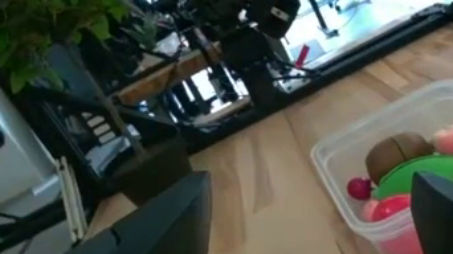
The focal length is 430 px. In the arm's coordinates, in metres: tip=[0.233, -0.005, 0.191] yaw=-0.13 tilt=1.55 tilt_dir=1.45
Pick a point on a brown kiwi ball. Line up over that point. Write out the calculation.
Brown kiwi ball: pixel (399, 150)
Where the gripper would land: below the image
Gap right in the image ≈ 0.037 m
Gap up in the image ≈ 0.282 m
Image right, in the arm's axes = (cos(yaw), sin(yaw)) = (cos(-0.13), sin(-0.13)) = (0.992, -0.130)
Image up, in the arm's axes = (-sin(yaw), cos(yaw)) = (0.130, 0.992)
Move = gap right × image right + gap up × image up = 0.037 × (0.992, -0.130) + 0.282 × (0.130, 0.992) = (0.073, 0.275) m
Goal = tip + move = (0.233, -0.005) + (0.073, 0.275) = (0.306, 0.270) m
Distance to move = √(0.073² + 0.275²) = 0.285 m
Already lined up (within 0.02 m)? 0.285 ≥ 0.02, so no
